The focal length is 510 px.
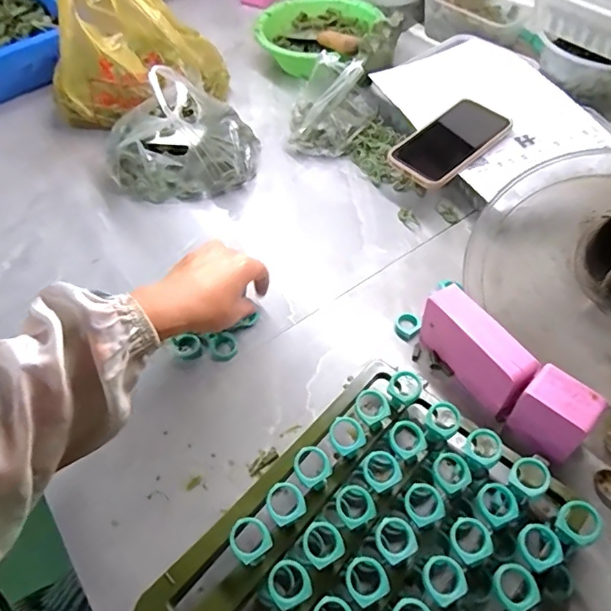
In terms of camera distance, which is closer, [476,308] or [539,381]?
[539,381]

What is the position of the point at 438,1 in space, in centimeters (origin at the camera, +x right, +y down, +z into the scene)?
(21.8, -49.7, 84.1)

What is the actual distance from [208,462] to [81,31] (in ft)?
1.865

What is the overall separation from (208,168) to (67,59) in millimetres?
266

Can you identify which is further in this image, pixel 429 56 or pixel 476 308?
pixel 429 56

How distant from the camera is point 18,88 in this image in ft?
2.753

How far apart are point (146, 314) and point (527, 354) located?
12.35 inches

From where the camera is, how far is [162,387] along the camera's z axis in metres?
0.498

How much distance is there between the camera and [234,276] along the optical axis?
1.478ft

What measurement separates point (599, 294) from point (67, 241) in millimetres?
603

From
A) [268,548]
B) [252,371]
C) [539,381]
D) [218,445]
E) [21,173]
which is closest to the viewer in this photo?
[268,548]

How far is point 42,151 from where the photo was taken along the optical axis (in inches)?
29.84

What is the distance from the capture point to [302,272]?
59.2 centimetres

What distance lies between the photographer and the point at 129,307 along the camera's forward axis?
0.387 m

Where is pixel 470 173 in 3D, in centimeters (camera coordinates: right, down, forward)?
(19.5, -15.6, 60.7)

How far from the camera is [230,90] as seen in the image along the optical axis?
2.631ft

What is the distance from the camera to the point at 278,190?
683mm

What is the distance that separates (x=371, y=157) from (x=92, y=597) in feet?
1.888

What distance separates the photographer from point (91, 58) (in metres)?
0.700

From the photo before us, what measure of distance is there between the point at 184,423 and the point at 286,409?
0.313 feet

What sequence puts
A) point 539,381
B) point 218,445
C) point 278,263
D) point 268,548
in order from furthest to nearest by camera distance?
point 278,263 > point 218,445 > point 539,381 > point 268,548

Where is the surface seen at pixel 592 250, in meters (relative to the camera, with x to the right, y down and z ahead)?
(0.287, -0.056, 0.515)

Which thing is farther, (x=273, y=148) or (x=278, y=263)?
(x=273, y=148)
